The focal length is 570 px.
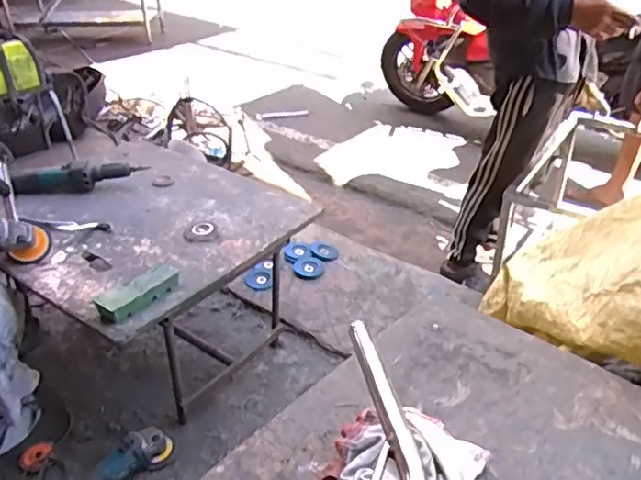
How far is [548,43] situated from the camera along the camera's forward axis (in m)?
1.48

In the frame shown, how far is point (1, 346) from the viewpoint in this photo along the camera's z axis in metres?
1.21

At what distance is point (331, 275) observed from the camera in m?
1.85

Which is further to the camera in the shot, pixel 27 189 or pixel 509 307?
pixel 27 189

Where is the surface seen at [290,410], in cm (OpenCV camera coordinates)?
(-4.6, 25.8, 84.4)

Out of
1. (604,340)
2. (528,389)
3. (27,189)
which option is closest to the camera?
(528,389)

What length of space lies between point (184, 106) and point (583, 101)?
5.644 ft

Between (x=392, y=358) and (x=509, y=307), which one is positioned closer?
(x=392, y=358)

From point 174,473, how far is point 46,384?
46.7cm

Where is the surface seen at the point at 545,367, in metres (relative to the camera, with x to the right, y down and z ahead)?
(0.364, 0.209, 0.929)

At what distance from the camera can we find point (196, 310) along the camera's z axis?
1.75 m

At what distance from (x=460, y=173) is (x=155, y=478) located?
192.4 cm

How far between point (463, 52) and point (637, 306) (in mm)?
2020

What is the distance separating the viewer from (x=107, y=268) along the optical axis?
1294 mm

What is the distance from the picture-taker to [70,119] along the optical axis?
104.08 inches

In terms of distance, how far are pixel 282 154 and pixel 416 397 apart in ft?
7.22

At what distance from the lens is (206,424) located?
53.86 inches

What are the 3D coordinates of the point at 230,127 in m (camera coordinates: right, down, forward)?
(-0.427, -0.530, 2.720)

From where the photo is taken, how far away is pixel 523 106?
1.59 meters

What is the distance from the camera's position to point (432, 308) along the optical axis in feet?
3.48

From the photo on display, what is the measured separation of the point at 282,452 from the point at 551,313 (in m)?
0.65

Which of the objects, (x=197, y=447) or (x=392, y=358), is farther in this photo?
(x=197, y=447)

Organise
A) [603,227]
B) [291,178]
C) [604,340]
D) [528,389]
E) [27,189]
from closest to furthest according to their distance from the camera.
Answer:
[528,389]
[604,340]
[603,227]
[27,189]
[291,178]
